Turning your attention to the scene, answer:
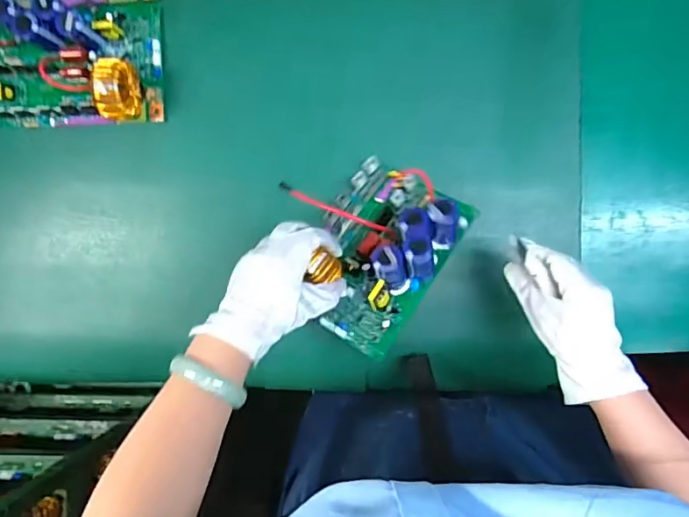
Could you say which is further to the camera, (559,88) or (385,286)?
(559,88)

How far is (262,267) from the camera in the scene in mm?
482

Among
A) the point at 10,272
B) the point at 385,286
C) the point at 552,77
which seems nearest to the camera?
the point at 385,286

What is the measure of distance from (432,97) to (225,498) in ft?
1.81

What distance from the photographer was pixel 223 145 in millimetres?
629

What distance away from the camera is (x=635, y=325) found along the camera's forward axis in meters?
0.59

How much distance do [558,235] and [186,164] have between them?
0.45m

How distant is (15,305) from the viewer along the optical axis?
638mm

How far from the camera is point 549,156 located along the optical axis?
59.1 centimetres

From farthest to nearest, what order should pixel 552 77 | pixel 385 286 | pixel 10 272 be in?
pixel 10 272
pixel 552 77
pixel 385 286

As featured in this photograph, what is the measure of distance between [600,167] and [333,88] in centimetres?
32.9

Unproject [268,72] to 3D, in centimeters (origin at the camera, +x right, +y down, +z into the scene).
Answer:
(-9.1, -22.4, 61.9)

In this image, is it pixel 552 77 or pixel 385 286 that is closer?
pixel 385 286

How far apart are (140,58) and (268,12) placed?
0.16 metres

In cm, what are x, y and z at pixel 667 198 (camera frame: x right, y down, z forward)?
(38.3, -7.1, 59.4)

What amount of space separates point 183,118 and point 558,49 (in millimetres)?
451

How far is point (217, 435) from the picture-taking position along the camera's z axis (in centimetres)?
43.0

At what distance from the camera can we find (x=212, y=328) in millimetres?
460

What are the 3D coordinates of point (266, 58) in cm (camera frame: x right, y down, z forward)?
(-9.3, -24.1, 61.8)

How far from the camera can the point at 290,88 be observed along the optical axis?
0.62 m

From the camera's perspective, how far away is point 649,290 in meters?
0.59

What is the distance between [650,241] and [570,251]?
0.307ft

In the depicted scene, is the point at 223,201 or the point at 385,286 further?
the point at 223,201
